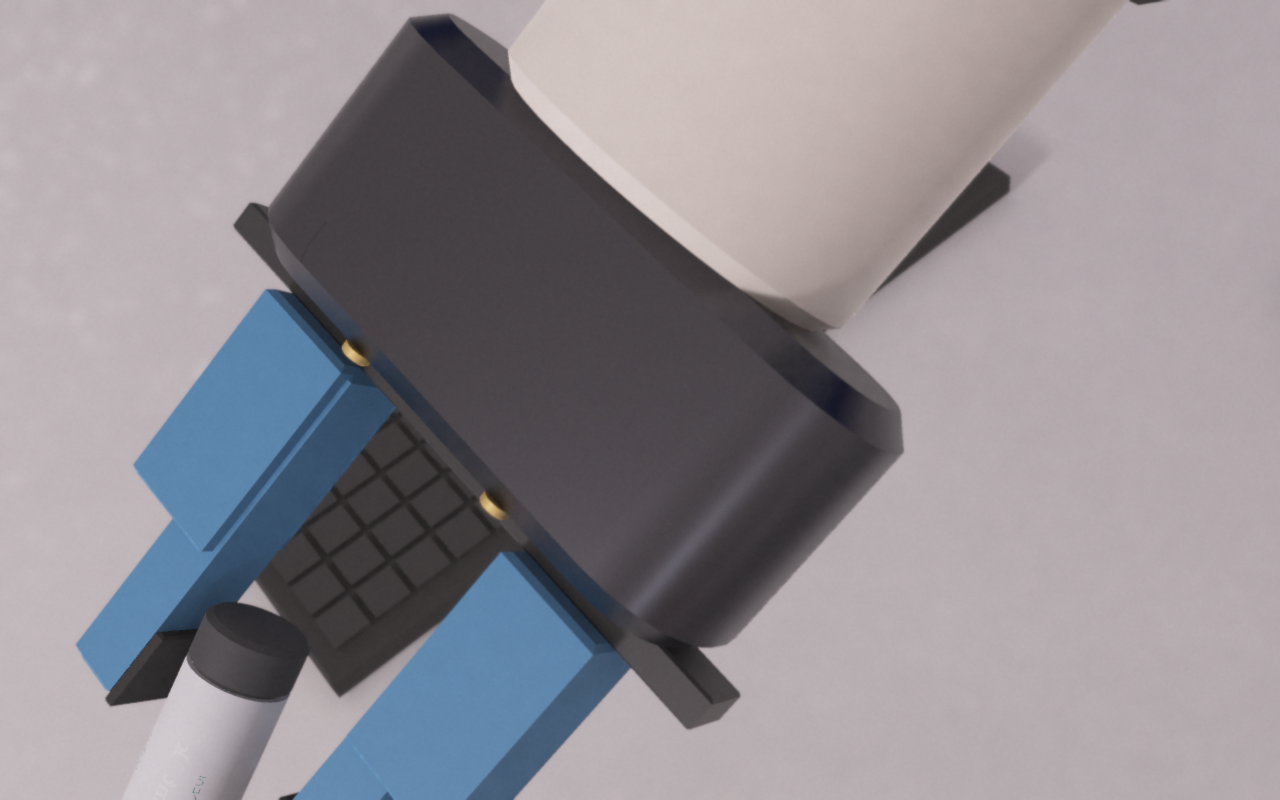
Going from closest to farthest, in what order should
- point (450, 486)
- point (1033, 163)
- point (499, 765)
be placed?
point (499, 765), point (450, 486), point (1033, 163)

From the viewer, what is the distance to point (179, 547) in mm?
241

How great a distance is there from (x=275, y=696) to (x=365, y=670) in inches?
12.39

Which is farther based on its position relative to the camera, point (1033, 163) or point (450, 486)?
point (1033, 163)

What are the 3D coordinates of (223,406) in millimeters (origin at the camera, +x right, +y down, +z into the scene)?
(-69, 1, 236)

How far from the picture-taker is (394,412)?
0.604 metres

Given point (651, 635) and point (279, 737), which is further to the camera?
point (279, 737)

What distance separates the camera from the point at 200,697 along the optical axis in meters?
0.235

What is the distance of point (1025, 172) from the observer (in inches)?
25.37

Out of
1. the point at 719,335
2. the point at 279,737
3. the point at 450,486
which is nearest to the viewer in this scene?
the point at 719,335

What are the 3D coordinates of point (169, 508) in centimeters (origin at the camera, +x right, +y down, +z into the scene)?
(-7.8, 1.8, 23.9)

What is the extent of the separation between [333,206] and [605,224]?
1.82 inches

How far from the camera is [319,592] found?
1.826 feet

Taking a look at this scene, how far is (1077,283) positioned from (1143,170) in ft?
0.234

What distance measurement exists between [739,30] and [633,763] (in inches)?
14.85

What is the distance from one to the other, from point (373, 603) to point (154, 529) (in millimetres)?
121

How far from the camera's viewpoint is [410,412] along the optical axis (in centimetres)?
22.7

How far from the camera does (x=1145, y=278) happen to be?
0.600m

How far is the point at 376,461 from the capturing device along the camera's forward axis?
0.589 m

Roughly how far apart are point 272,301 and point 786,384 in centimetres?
9.3

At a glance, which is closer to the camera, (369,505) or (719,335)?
(719,335)

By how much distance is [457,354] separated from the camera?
20.7 centimetres

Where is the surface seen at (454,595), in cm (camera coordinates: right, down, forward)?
(-7.1, 7.5, 55.3)
